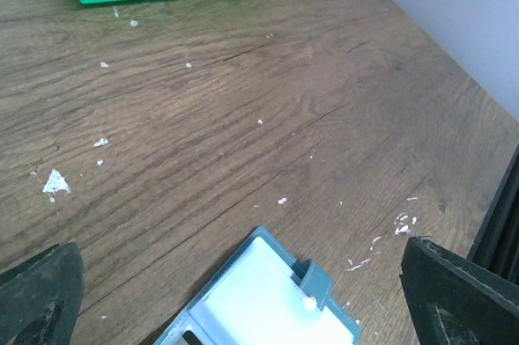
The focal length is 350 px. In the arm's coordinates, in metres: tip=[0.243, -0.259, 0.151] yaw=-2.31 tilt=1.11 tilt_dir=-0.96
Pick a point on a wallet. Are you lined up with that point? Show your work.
Wallet: at (267, 297)
Where the gripper would land if lowered straight down: (147, 328)
Offset right in the picture ≈ 0.070 m
Offset up in the picture ≈ 0.019 m
Picture right, in the arm's axes = (cos(yaw), sin(yaw)) = (cos(-2.31), sin(-2.31)) = (-0.674, -0.739)
Picture up, in the arm's axes = (-sin(yaw), cos(yaw)) = (0.739, -0.674)
Move = offset right × picture right + offset up × picture up = 0.070 × (-0.674, -0.739) + 0.019 × (0.739, -0.674) = (-0.033, -0.065) m
Target = tip + move = (0.243, -0.259) + (-0.033, -0.065) = (0.210, -0.324) m
Length of the move = √((-0.033)² + (-0.065)²) = 0.073 m
Lined up (within 0.02 m)? 0.073 ≥ 0.02, so no
